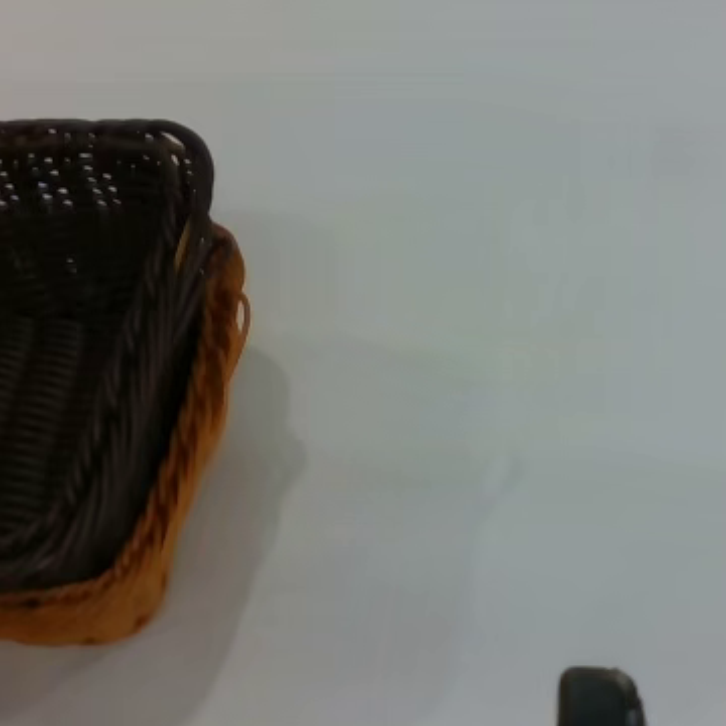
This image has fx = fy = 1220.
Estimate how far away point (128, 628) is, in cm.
48.6
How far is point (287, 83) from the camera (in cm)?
68.0
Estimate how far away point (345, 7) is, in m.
0.714
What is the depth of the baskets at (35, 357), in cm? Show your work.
Real size ≈ 21.5 cm
Opposite edges: (35, 122), (35, 644)
Size in the image = 644 − 122 = 522 px
Depth = focal length × real size / size in the image = 1220 × 21.5 / 522 = 50.2 cm
